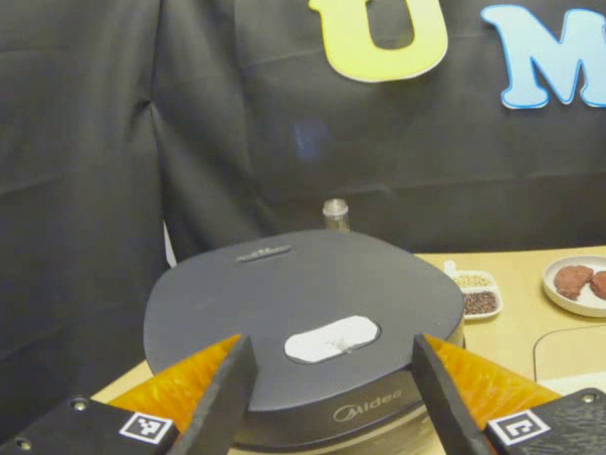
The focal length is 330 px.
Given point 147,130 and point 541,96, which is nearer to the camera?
point 541,96

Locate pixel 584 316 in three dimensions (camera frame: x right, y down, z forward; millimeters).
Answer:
(419, 171, 331)

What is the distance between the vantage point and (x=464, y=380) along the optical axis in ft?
0.322

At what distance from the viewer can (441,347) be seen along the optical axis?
126 millimetres

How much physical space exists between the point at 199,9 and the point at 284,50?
396 mm

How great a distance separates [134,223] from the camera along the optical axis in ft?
2.739

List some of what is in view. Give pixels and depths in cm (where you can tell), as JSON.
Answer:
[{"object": "bottle", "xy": [335, 214], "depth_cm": 51.1}, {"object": "white button", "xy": [332, 337]}, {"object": "small divided dish", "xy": [476, 295], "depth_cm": 47.0}]

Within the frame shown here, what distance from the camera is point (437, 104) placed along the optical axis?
631 millimetres

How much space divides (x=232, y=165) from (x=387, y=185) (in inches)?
16.64

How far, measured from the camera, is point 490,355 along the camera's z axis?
33.7 cm

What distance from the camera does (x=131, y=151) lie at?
0.821 m

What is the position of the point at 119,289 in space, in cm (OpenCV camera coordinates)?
(-51.6, 20.5, 78.0)

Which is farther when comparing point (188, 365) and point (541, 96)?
point (541, 96)

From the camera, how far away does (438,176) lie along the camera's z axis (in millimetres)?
682

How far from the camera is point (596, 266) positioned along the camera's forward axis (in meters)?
0.417

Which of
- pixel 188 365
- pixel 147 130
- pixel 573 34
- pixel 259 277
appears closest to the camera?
pixel 188 365

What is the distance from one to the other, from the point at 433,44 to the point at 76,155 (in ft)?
3.086

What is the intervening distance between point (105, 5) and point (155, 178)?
692mm
